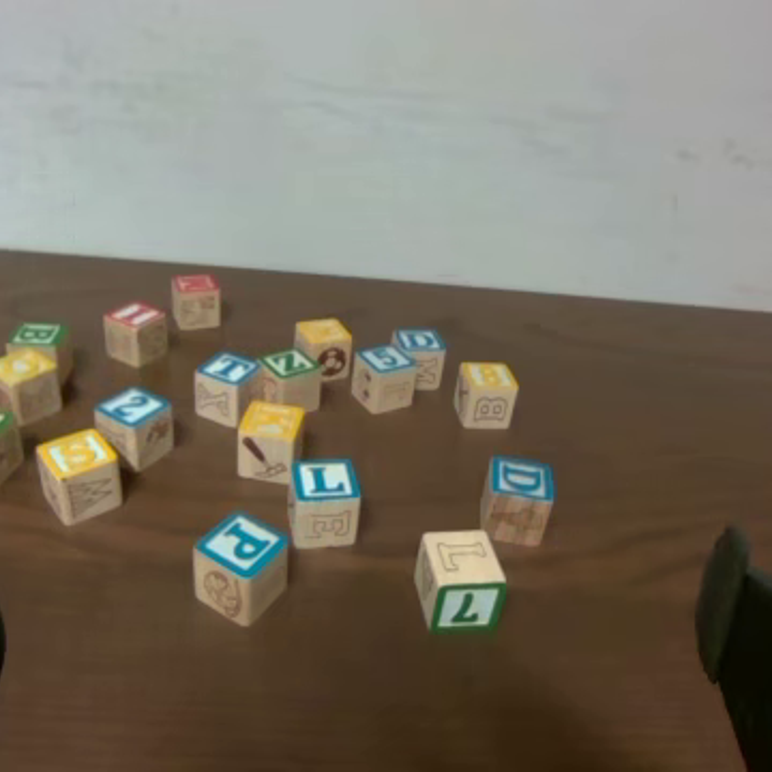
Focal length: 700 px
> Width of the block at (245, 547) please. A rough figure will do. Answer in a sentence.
The real-world width of the block at (245, 547) is close to 4cm.
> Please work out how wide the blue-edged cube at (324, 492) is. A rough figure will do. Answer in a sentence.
Measured across, the blue-edged cube at (324, 492) comes to 3cm.
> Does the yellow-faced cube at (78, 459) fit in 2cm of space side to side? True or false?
false
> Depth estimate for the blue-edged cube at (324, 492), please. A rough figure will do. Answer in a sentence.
The range from the camera to the blue-edged cube at (324, 492) is 32cm.
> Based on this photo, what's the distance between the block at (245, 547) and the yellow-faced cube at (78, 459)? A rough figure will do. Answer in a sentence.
The real-world distance between the block at (245, 547) and the yellow-faced cube at (78, 459) is approximately 10cm.
